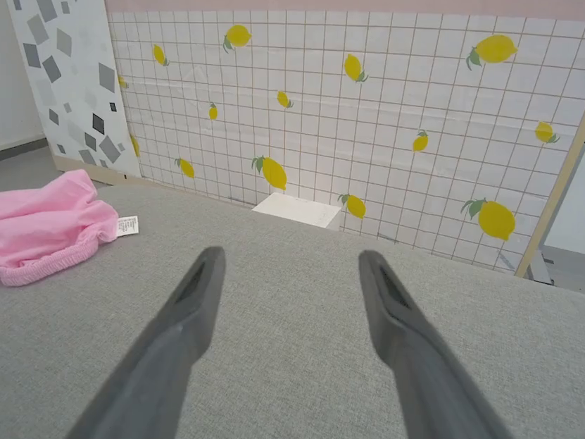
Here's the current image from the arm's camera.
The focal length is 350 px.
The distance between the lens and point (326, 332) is 29 cm.
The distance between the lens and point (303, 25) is 82 cm.
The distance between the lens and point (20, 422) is 22 cm.
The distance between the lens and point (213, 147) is 109 cm.
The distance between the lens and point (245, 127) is 101 cm.
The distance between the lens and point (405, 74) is 77 cm.
